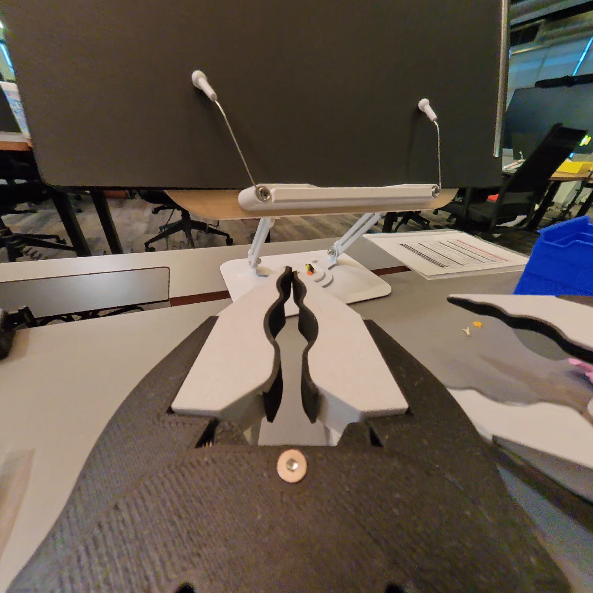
- the blue bin located at x=564, y=260-to-laminated sheet located at x=449, y=253 depth gap: 216 millimeters
- the wooden shelf located at x=216, y=208 depth value: 202 millimeters
- estimated depth of the dark tablet located at x=83, y=288: 316 millimeters
- the star located at x=477, y=324 depth (from camera): 304 millimeters
- the large black board located at x=256, y=80 camera distance: 195 millimeters
- nearer item, the spot at pixel x=117, y=125 vs the spot at pixel x=31, y=346: the spot at pixel x=117, y=125
